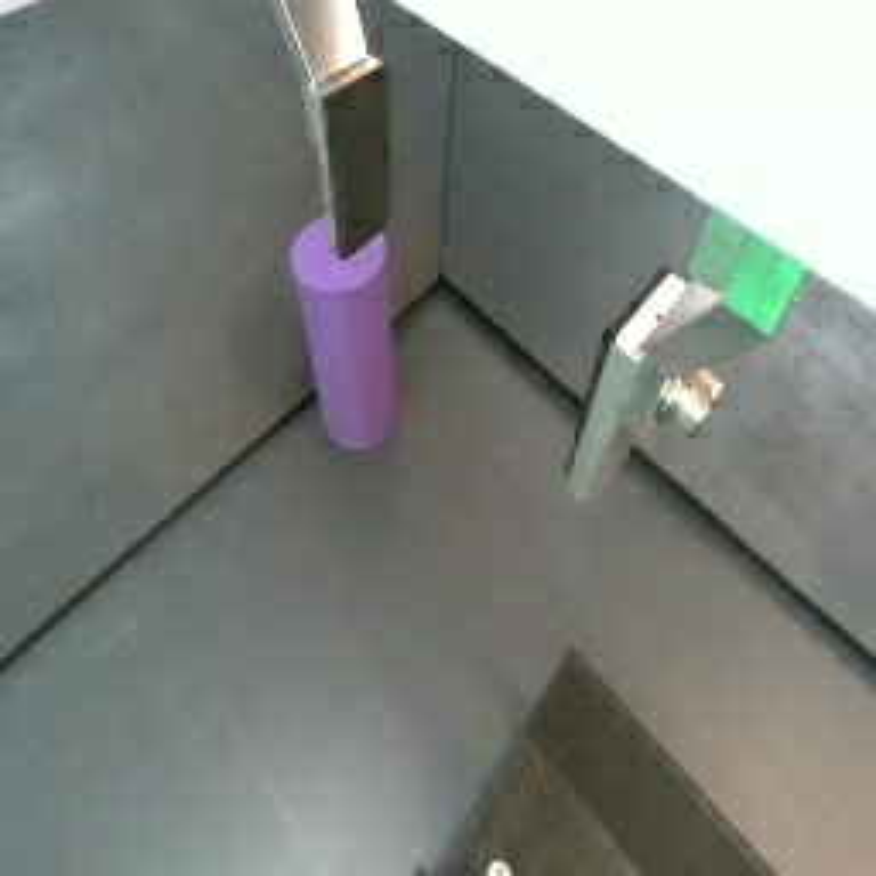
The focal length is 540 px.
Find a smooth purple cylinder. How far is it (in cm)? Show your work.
Position in the image: (343, 302)
Opposite edges: (310, 335), (388, 330)
Apparent span = √((388 - 310)² + (335 - 330)²) = 78 px
Real span ≈ 4.3 cm
Depth = focal length · real span / apparent span = 540 · 4.3 / 78 = 29.8 cm
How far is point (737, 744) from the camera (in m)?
0.27
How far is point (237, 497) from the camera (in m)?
0.33
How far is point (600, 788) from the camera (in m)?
0.24
